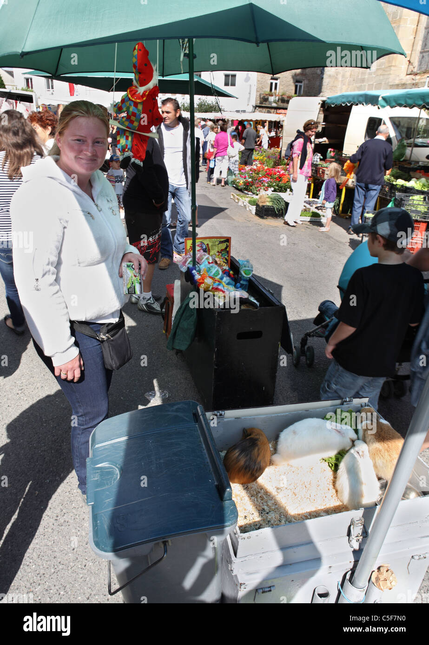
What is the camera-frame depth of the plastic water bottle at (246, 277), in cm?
334.8
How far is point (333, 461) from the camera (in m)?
2.195
